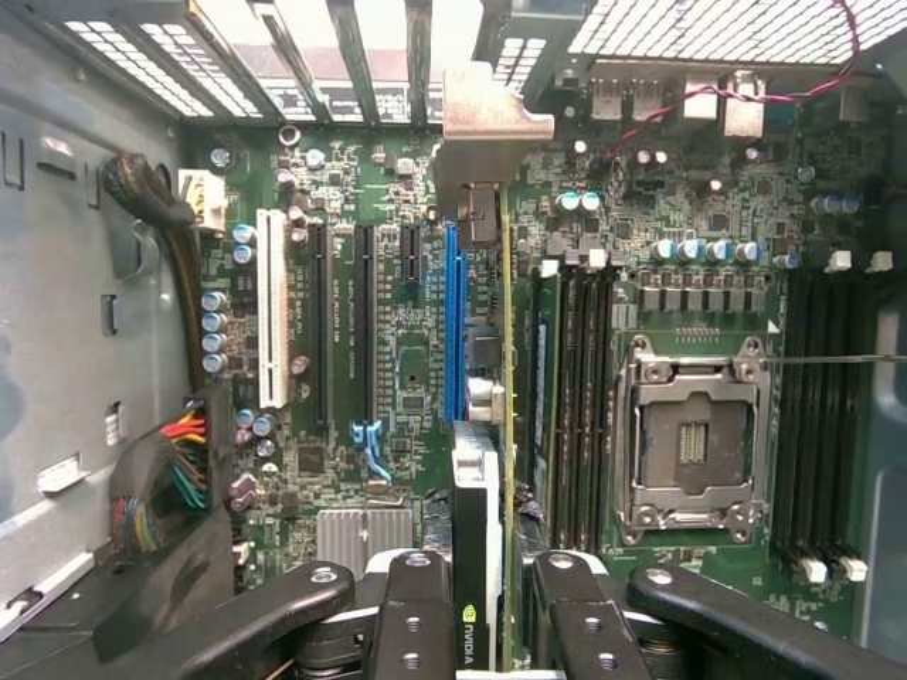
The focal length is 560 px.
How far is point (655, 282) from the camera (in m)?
0.26
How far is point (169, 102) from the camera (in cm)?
21.5
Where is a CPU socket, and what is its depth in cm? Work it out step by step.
Position in the image: (690, 417)
Edge pixels: (690, 528), (693, 357)
Apparent size = sqrt((693 - 690)**2 + (528 - 357)**2) = 171 px
Physical size ~ 8.4 cm
Distance = focal length * physical size / apparent size = 560 * 8.4 / 171 = 27.5 cm
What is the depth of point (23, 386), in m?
0.15
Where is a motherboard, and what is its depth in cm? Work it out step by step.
Position in the image: (678, 262)
Edge pixels: (224, 383), (863, 371)
Apparent size = sqrt((863 - 224)**2 + (383 - 371)**2) = 639 px
Physical size ~ 30.6 cm
Distance = focal length * physical size / apparent size = 560 * 30.6 / 639 = 26.8 cm
